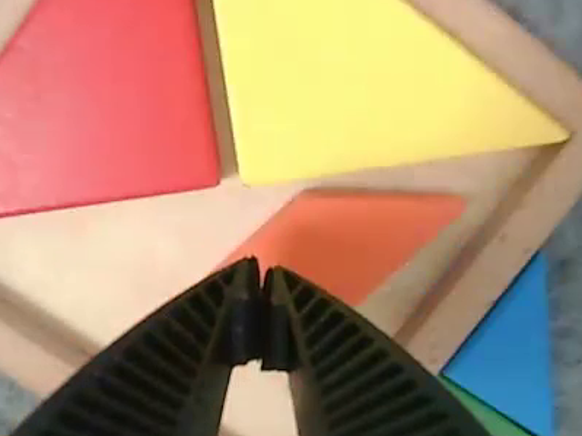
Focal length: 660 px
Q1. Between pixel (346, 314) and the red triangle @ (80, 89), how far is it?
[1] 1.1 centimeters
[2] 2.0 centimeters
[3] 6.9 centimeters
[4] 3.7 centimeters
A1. 3

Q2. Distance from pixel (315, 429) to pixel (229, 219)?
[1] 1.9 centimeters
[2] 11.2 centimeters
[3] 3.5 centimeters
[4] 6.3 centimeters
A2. 4

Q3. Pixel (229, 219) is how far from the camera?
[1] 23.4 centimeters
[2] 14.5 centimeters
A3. 2

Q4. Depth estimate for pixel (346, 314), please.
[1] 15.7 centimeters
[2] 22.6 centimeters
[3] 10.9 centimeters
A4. 3

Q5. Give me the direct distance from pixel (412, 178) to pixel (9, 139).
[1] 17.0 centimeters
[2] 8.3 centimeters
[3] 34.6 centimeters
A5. 2

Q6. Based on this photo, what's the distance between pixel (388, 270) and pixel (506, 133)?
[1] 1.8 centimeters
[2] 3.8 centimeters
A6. 2

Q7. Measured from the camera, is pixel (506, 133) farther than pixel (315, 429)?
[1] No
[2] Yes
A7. 2

